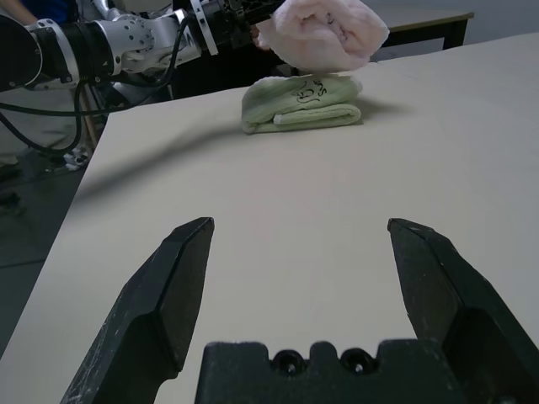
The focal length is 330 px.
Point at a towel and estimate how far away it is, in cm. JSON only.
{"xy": [324, 33], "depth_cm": 42.5}
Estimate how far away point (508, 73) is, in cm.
62.3
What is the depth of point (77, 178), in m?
1.889
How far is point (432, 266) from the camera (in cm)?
9.1
